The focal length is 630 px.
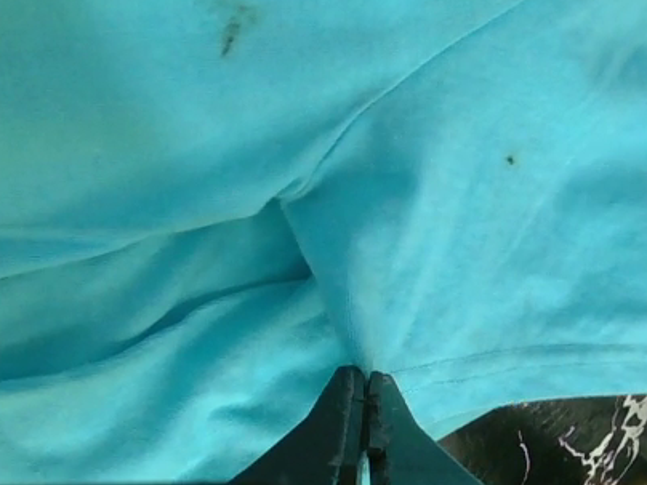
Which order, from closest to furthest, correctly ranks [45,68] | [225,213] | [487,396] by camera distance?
[45,68] → [225,213] → [487,396]

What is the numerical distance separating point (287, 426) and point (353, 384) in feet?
0.246

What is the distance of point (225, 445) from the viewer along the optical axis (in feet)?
0.601

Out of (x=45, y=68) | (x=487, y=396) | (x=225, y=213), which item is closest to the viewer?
(x=45, y=68)

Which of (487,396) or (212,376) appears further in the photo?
(487,396)

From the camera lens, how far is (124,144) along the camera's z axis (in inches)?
5.38

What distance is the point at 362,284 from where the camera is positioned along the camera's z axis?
160 mm

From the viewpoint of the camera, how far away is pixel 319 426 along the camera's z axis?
0.100 metres

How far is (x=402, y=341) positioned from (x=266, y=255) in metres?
0.045

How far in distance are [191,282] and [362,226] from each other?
0.046 meters

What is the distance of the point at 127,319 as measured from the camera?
0.512ft

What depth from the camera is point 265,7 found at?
5.30 inches

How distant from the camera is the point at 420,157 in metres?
0.161

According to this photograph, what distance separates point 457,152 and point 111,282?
0.092 metres

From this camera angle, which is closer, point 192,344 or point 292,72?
point 292,72

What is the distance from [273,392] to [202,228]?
0.187 ft

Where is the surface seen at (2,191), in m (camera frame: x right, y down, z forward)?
(-0.064, -0.010, 0.131)

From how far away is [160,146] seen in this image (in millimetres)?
140

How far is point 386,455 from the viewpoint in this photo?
87mm

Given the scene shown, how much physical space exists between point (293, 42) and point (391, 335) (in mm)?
78

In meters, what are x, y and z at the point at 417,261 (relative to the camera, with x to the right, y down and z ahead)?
(0.025, 0.005, 0.168)

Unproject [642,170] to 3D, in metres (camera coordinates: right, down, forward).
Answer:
(0.101, -0.023, 0.192)

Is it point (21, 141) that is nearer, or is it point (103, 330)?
point (21, 141)
